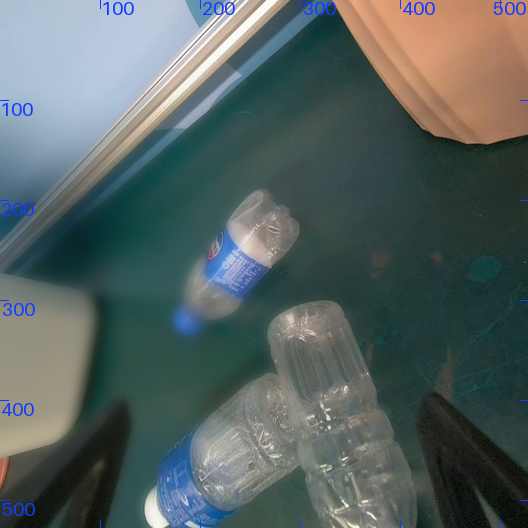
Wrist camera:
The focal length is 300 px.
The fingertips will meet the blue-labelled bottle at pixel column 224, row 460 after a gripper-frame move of 1.1 inches to the left, 5.4 inches down and 2.4 inches forward.
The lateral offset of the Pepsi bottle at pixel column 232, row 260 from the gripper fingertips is 1.0 inches to the left.
